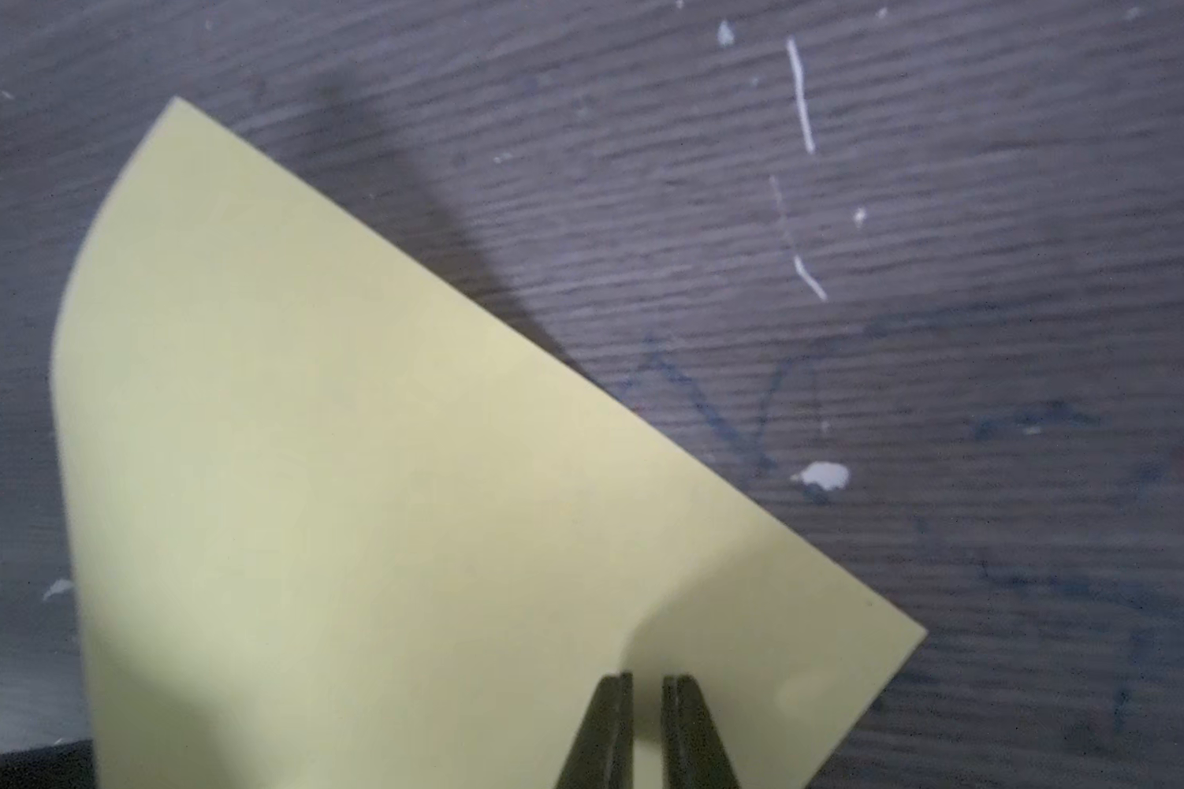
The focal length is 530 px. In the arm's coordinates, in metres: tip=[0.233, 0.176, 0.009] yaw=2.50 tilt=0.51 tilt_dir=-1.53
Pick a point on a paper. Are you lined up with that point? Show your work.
Paper: pixel (387, 478)
Where the gripper would land: (661, 701)
Offset right in the picture ≈ -0.051 m
Offset up in the picture ≈ 0.035 m
Picture right, in the arm's axes = (cos(yaw), sin(yaw)) = (cos(2.50), sin(2.50)) = (-0.801, 0.598)
Picture up, in the arm's axes = (-sin(yaw), cos(yaw)) = (-0.598, -0.801)
Move = offset right · picture right + offset up · picture up = -0.051 · (-0.801, 0.598) + 0.035 · (-0.598, -0.801) = (0.020, -0.059) m
New position = tip + move = (0.233, 0.176) + (0.020, -0.059) = (0.253, 0.117) m
Length of the move = √(0.020² + (-0.059)²) = 0.062 m
Lined up (within 0.02 m)? 0.062 ≥ 0.02, so no
